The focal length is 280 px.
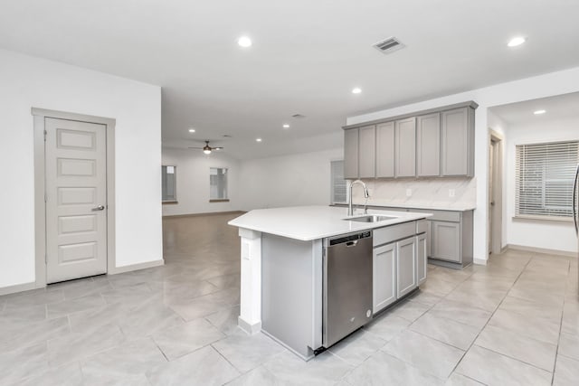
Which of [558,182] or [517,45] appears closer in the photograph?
[517,45]

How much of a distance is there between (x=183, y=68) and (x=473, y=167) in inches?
171

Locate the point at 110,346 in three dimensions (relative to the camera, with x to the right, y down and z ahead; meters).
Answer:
(-1.31, 1.13, 2.05)

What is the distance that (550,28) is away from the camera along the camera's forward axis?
2.61 meters

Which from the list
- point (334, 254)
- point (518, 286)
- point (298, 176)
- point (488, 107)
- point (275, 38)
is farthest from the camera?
point (298, 176)

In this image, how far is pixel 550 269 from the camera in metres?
3.93

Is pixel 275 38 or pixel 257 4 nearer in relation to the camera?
pixel 257 4

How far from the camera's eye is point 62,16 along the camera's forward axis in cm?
247

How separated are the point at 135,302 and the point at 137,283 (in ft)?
2.01

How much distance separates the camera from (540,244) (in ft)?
16.2

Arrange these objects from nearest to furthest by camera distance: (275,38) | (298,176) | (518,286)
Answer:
(275,38) < (518,286) < (298,176)

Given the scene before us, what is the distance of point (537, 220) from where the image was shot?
16.3 ft

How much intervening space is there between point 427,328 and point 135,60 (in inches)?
162

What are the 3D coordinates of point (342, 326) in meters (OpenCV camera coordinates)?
(0.39, 0.98, 2.04)

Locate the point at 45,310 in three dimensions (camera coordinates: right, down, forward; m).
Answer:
(-2.33, 1.12, 2.66)

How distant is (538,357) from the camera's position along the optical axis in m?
1.93

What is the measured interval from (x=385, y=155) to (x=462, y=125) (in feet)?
4.14

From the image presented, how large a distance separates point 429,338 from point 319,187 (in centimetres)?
735

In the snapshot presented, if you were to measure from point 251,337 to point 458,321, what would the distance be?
5.90ft

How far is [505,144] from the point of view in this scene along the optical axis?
5.16 meters

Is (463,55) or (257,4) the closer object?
(257,4)

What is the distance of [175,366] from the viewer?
1818mm

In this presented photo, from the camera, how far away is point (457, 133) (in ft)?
13.8
